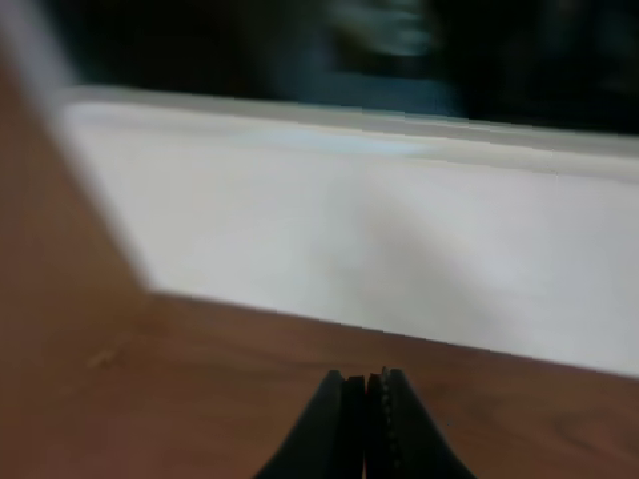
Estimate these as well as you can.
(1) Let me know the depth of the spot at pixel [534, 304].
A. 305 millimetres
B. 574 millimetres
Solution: B
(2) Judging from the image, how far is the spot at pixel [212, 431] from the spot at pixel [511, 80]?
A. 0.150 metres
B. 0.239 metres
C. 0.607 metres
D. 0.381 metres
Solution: C
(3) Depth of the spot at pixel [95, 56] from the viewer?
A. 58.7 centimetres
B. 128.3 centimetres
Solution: A
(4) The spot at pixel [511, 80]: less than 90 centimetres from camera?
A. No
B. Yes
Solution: B
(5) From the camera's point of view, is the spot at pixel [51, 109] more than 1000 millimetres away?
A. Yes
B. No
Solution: B
